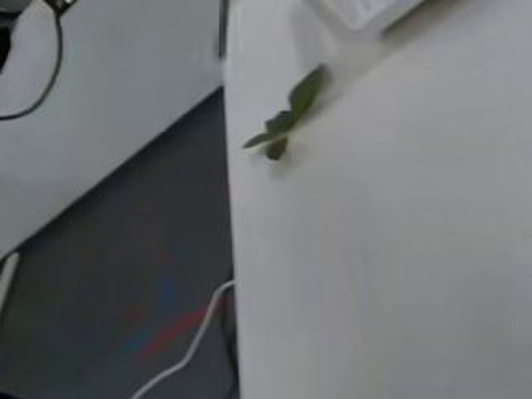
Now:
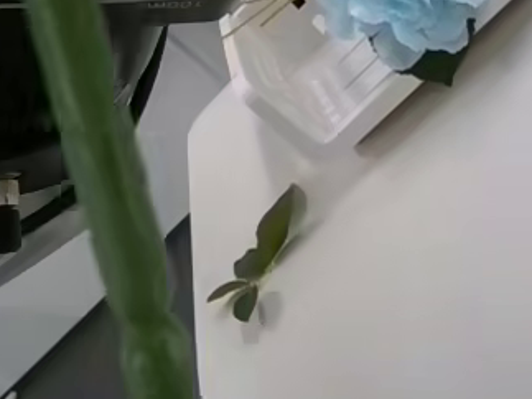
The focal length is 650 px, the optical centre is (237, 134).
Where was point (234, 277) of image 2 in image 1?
[266, 132]
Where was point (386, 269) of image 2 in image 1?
[393, 126]
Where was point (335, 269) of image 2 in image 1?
[352, 126]
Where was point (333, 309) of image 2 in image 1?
[348, 153]
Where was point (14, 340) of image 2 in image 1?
[20, 206]
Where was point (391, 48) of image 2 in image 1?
out of view
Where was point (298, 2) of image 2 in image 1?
out of view
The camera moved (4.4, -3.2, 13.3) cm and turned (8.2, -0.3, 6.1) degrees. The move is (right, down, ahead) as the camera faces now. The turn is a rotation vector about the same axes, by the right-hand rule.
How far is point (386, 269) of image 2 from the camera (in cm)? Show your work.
In image 1: (393, 126)
Lens distortion: small
With the camera's turn undone = (393, 126) rotated by (-8.2, 0.3, -6.1) degrees = (401, 202)
Disparity in y = 202 - 269 = -67 px
Pixels from centre = 202 - 134 = 68 px
Depth = (focal length * move down - pixels from centre * move ahead) / disparity = (650 * (-3.2) - 68 * 13.3) / (-67) = (-2080 - 904.4) / (-67) = -2984.4 / (-67) = 44.5 cm
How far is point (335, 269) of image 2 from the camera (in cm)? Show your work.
In image 1: (352, 126)
Lens distortion: small
With the camera's turn undone = (352, 126) rotated by (-8.2, 0.3, -6.1) degrees = (360, 207)
Disparity in y = 207 - 269 = -62 px
Pixels from centre = 207 - 134 = 73 px
Depth = (focal length * move down - pixels from centre * move ahead) / disparity = (650 * (-3.2) - 73 * 13.3) / (-62) = (-2080 - 970.9) / (-62) = -3050.9 / (-62) = 49.2 cm
